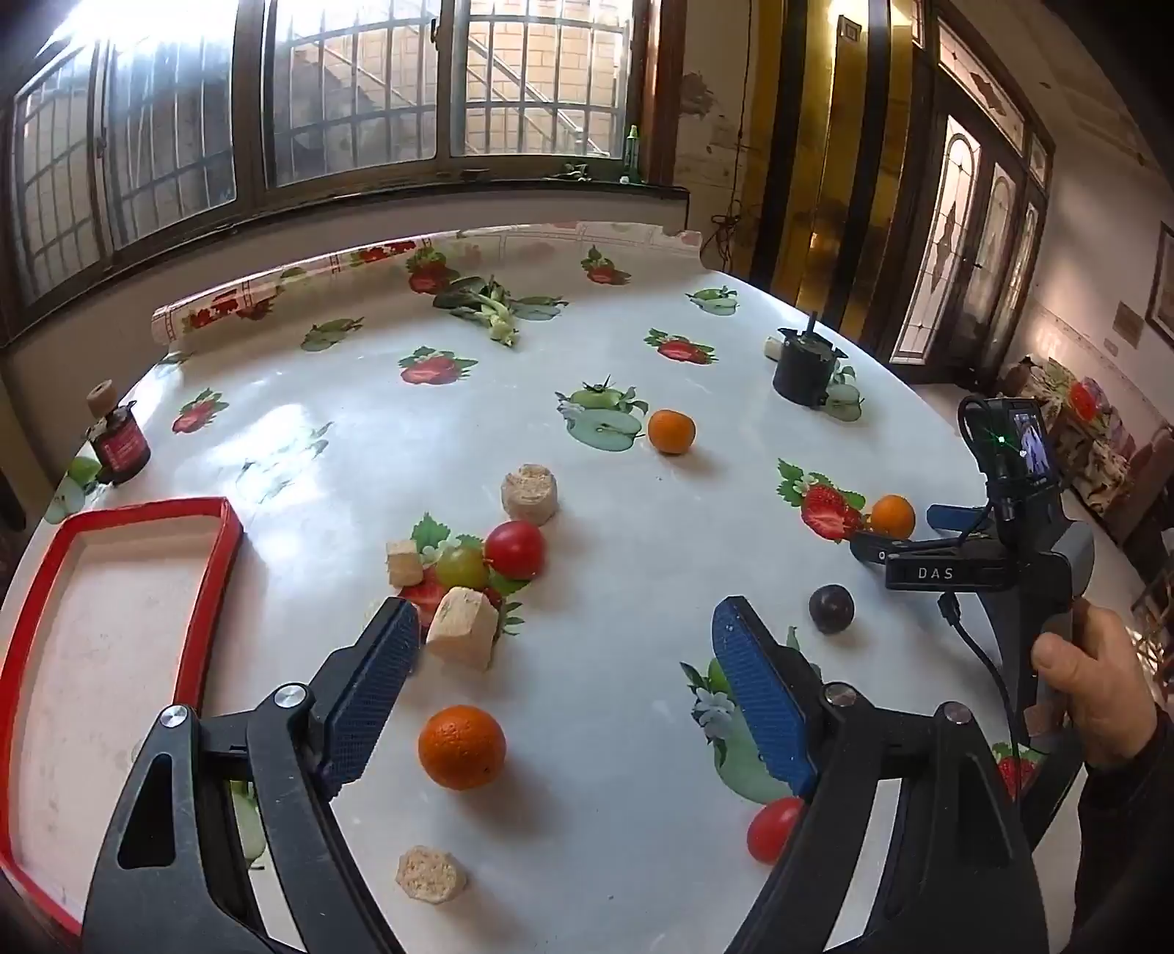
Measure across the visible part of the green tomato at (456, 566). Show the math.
True size ~ 2.8 cm
Edges: (436, 564), (488, 569)
Size in the image = sqrt((488 - 436)**2 + (569 - 564)**2) = 52 px
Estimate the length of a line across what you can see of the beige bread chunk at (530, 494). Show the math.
True size ~ 3.4 cm
Edges: (501, 494), (556, 494)
Size in the image = 556 - 501 = 55 px
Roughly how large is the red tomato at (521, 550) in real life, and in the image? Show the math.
True size ~ 3.3 cm
Edges: (483, 550), (544, 550)
Size in the image = 544 - 483 = 61 px
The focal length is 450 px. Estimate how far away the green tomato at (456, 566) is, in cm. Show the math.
Depth = focal length * true size / size in the image = 450 * 2.8 / 52 = 24.2 cm
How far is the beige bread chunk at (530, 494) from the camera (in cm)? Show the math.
Depth = focal length * true size / size in the image = 450 * 3.4 / 55 = 27.8 cm
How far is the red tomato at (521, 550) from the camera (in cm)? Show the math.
Depth = focal length * true size / size in the image = 450 * 3.3 / 61 = 24.3 cm
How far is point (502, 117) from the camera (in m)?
1.145
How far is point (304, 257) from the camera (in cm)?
106.3
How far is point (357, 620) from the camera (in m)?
0.216
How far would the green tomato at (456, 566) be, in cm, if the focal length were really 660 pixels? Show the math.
Depth = focal length * true size / size in the image = 660 * 2.8 / 52 = 35.5 cm
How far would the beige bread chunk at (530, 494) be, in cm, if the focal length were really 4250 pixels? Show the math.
Depth = focal length * true size / size in the image = 4250 * 3.4 / 55 = 262.7 cm
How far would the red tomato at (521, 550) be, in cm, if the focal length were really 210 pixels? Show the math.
Depth = focal length * true size / size in the image = 210 * 3.3 / 61 = 11.4 cm
